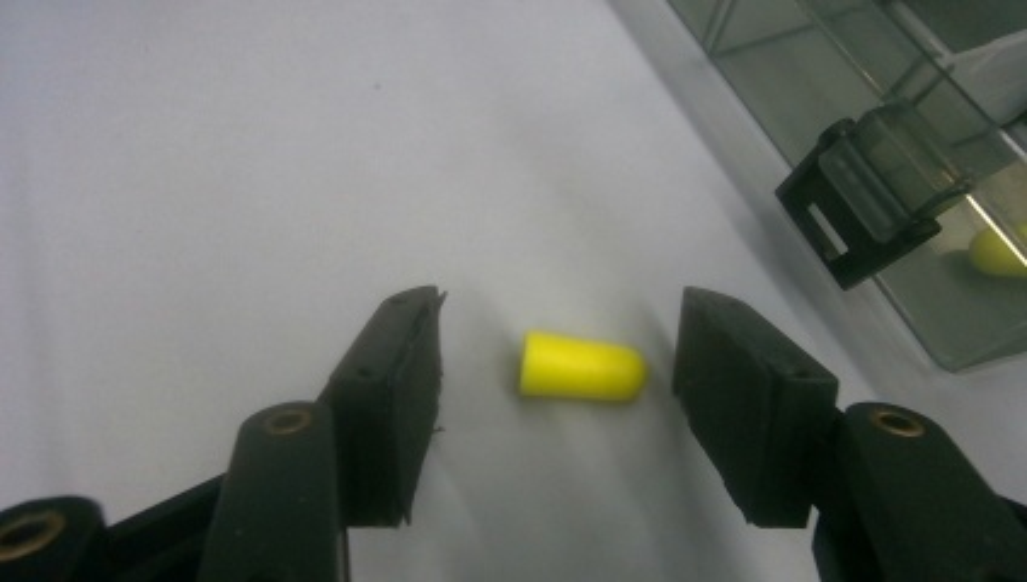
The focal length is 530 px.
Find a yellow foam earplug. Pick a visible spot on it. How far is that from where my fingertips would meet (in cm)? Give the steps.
Where the fingertips would meet: at (554, 322), depth ≈ 11.2 cm
Yellow foam earplug: at (572, 369), depth ≈ 10.0 cm
Forward = object depth - fingertip depth = 10.0 - 11.2 = -1.2 cm
Right of the fingertips ≈ 0.3 cm
Down from the fingertips ≈ 0.8 cm
Distance = √(forward² + right² + down²) = √((-1.2)² + 0.3² + 0.8²) = 1.5 cm
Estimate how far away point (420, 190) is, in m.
0.127
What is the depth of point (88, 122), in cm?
13.3
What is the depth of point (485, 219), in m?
0.124
